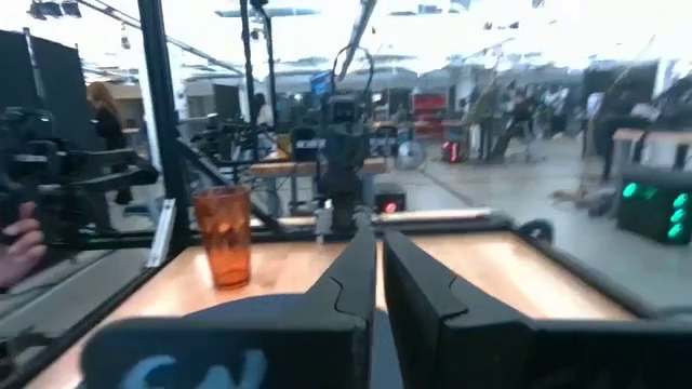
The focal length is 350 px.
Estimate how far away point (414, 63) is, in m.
4.960
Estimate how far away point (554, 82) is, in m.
4.930
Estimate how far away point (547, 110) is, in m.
5.011
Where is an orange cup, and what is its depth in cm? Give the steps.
Location: (222, 203)
Opposite edges: (220, 187), (228, 287)
Apparent span = sqrt((228 - 220)^2 + (287 - 187)^2) = 100 px
Actual span ≈ 16.9 cm
Distance from the camera = focal length * actual span / apparent span = 350 * 16.9 / 100 = 59.1 cm
